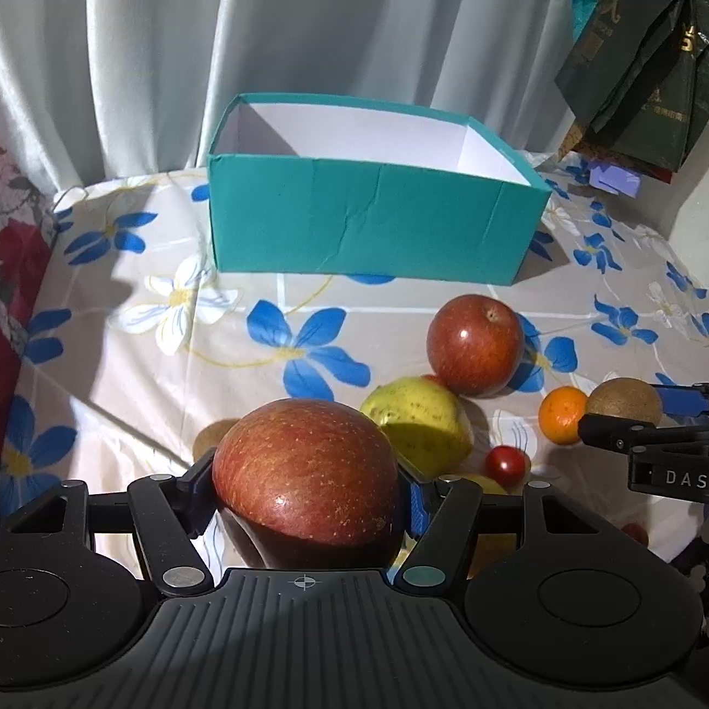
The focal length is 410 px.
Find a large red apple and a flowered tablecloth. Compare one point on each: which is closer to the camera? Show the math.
Large red apple: at (305, 480), depth ≈ 9.7 cm
Flowered tablecloth: at (139, 349), depth ≈ 28.6 cm
Compare the depths: 9.7 < 28.6
Answer: large red apple
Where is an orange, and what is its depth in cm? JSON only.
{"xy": [562, 415], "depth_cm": 23.2}
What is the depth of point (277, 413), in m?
0.11
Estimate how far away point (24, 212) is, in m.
0.31
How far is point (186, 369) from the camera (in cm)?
27.7
